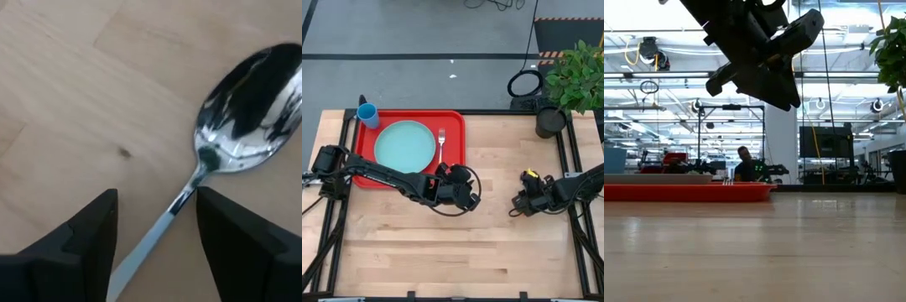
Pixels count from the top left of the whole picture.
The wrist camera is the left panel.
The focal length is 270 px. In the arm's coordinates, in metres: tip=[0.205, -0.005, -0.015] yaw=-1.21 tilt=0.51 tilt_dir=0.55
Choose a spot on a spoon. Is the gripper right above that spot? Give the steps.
Spoon: at (260, 95)
Going straight down, the gripper lands at: (154, 198)
Offset right in the picture: about 0.038 m
Offset up in the picture: about 0.037 m
Picture right, in the arm's axes = (cos(yaw), sin(yaw)) = (cos(-1.21), sin(-1.21)) = (0.353, -0.936)
Picture up, in the arm's axes = (-sin(yaw), cos(yaw)) = (0.936, 0.353)
Move = offset right * picture right + offset up * picture up = 0.038 * (0.353, -0.936) + 0.037 * (0.936, 0.353) = (0.048, -0.023) m
Goal = tip + move = (0.205, -0.005) + (0.048, -0.023) = (0.253, -0.028) m
Length of the move = sqrt(0.048^2 + (-0.023)^2) = 0.053 m
Lined up (within 0.02 m)? 0.053 >= 0.02, so no
